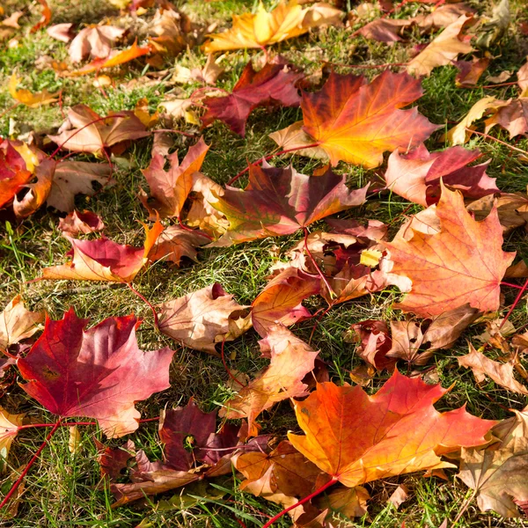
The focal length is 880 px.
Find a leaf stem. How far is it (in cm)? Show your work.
Pixel: (269, 157)
Endpoints: (227, 182), (319, 143)
Span in pixels = √((319 - 227)² + (182 - 143)²) = 100 px
Actual span ≈ 8.9 cm
Distance from the camera = focal length × actual span / span in pixels = 880 × 8.9 / 100 = 78.3 cm
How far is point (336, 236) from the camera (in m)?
0.73
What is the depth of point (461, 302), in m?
0.67
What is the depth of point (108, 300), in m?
0.76
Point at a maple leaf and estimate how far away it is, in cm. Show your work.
Pixel: (381, 430)
Endpoints: (288, 434), (494, 423)
Span in pixels = √((494 - 288)² + (434 - 423)²) = 206 px
Actual span ≈ 13.7 cm
Distance from the camera = focal length × actual span / span in pixels = 880 × 13.7 / 206 = 58.5 cm
